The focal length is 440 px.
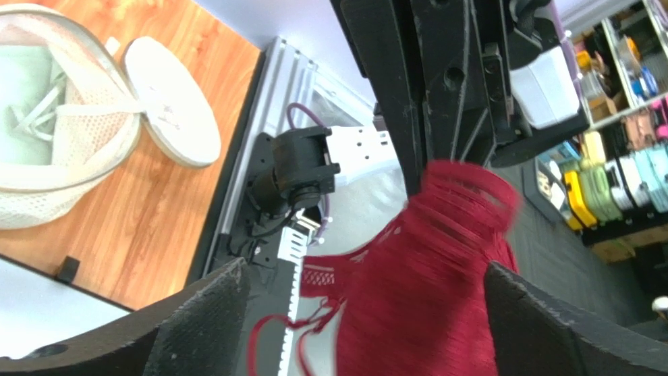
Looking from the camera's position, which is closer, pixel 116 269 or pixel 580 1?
pixel 116 269

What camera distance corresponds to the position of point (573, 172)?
12.573 feet

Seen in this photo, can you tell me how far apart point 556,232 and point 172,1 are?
141.68 inches

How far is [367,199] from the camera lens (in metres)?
0.788

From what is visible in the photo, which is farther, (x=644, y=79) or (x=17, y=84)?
(x=644, y=79)

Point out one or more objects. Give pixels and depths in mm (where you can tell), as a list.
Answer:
- white mesh laundry bag [20,117]
- bra [426,300]: 161 mm

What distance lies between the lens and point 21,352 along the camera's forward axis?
1.112 feet

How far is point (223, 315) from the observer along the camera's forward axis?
122 mm

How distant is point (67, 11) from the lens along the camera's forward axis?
0.544 metres

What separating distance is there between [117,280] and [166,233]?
7.6cm

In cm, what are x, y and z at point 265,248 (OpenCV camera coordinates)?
(-9.0, 8.1, 59.1)

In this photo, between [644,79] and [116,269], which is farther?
[644,79]

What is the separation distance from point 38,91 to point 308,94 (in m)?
0.421

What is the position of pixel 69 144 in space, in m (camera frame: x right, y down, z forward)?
(-0.248, -0.040, 0.434)

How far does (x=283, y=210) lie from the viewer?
60.1cm

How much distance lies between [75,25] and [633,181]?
4.030 meters

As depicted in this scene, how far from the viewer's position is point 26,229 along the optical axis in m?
0.431

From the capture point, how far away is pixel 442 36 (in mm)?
181
